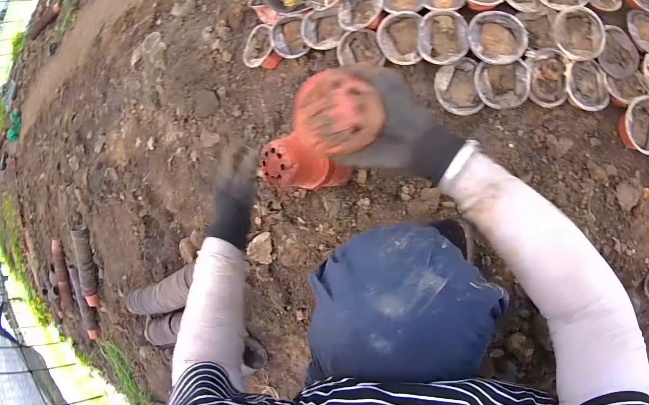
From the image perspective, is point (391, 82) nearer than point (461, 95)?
Yes

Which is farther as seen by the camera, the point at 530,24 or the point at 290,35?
the point at 290,35

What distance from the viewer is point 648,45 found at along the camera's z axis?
0.291 meters

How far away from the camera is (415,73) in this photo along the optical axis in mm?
564

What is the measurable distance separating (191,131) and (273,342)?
0.637 m

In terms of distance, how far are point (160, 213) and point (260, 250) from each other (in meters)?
0.434

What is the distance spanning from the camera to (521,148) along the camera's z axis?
1.618 feet

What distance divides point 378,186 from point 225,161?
0.287 metres

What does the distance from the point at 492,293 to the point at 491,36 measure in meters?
0.459

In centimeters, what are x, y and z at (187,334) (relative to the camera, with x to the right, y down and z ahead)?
(-17.2, 16.1, 34.5)

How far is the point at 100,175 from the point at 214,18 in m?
0.827

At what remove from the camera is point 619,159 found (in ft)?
1.301

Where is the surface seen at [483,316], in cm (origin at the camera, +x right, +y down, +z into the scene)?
(12.6, 9.6, 22.6)

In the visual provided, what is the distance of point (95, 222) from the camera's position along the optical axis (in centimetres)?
129.8

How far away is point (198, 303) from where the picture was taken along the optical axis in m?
0.361

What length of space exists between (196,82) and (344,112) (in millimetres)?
667

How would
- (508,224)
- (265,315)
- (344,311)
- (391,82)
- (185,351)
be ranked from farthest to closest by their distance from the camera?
(265,315)
(185,351)
(391,82)
(508,224)
(344,311)

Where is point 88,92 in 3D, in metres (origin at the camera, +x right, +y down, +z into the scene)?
(-1.168, -0.490, 1.164)

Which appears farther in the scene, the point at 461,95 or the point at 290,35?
the point at 290,35

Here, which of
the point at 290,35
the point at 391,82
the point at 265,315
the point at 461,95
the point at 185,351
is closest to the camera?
the point at 391,82

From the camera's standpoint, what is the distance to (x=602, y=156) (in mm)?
418

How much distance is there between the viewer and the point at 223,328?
14.29 inches

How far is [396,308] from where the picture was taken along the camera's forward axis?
0.656ft
